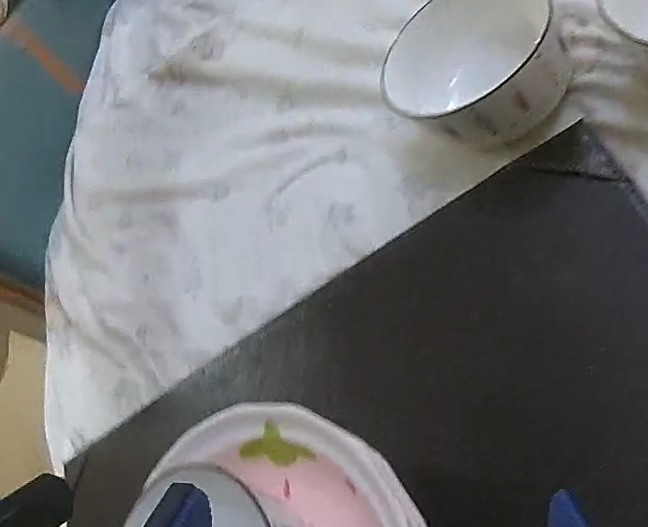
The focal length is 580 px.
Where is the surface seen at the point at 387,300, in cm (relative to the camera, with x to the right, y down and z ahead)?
(3.5, 2.0, 31.4)

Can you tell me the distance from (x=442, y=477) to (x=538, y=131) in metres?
0.193

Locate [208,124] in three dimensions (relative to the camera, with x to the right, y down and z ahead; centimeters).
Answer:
(-11.1, -13.4, 53.5)

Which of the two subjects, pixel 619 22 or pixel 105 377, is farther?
pixel 105 377

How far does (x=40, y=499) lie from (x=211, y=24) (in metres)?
0.636

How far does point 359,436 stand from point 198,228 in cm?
25.6

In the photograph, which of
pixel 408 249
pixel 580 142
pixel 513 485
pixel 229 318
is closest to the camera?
pixel 513 485

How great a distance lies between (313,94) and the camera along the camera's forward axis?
1.475 feet

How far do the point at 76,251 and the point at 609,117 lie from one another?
0.530 meters

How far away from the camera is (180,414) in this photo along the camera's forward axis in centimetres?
38.2

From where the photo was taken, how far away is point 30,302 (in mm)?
617

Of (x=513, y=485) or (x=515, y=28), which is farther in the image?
(x=515, y=28)

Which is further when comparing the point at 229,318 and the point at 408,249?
the point at 229,318

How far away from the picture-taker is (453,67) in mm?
350

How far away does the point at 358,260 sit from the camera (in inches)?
13.52

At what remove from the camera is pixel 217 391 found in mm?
368

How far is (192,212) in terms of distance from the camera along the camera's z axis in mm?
491

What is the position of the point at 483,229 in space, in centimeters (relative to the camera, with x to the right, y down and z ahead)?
(8.3, -1.9, 29.5)

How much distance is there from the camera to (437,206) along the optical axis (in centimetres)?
32.3

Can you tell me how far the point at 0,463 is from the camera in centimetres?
171.8

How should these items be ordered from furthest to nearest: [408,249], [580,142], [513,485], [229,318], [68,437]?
[68,437]
[229,318]
[408,249]
[580,142]
[513,485]

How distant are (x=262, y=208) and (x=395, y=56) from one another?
0.501 ft

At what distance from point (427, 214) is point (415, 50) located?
4.22 inches
